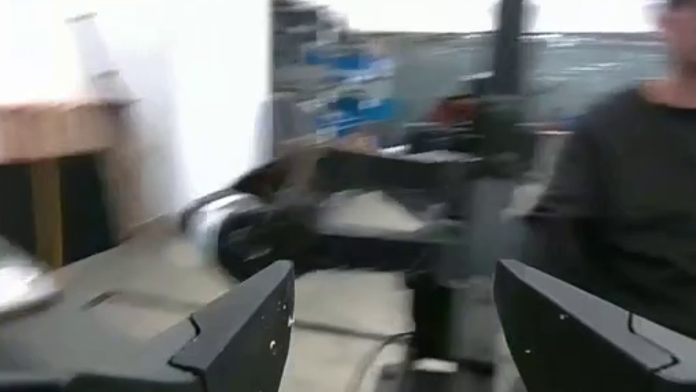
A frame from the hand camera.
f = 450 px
How much extra depth does the surface at column 10, row 145 have over the surface at column 687, row 41? Round it.
1.4 m.
Quick check: how far is the surface at column 197, row 17 from the surface at column 28, row 48? Round it.
0.8 m.
At what distance from the camera does the dark shirt located at column 676, row 221 appear? Round it.
0.6 m.
How far does the camera sit from the surface at column 334, row 33? Round it.
2.9 m.
How far is it from the surface at column 687, row 41 over to the dark shirt located at column 676, row 221? Round it.
0.3 m.
